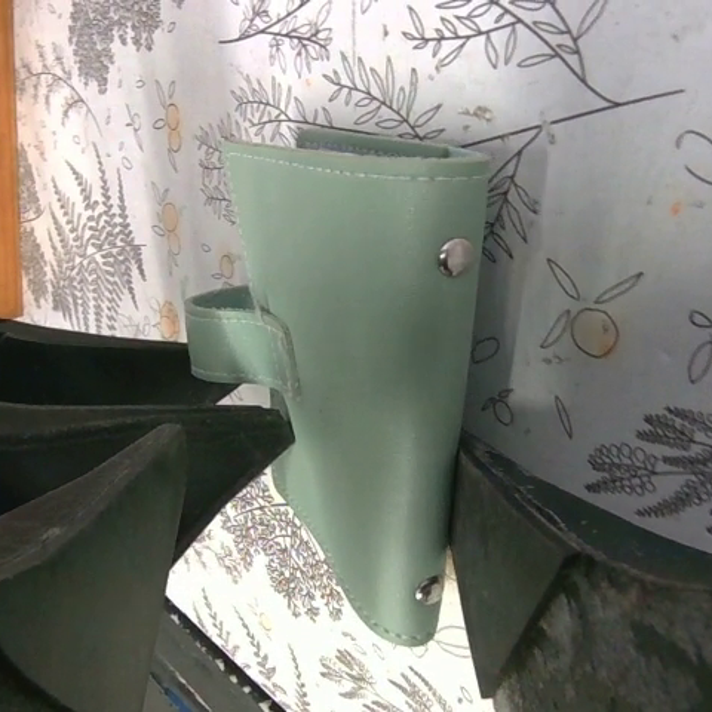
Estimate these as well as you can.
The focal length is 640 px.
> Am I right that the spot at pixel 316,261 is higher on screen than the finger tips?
Yes.
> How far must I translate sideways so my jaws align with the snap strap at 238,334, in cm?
1.9 cm to the left, approximately.
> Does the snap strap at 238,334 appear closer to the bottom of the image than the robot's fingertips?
No.
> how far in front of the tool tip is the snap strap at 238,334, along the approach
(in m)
0.030 m in the pointing direction.
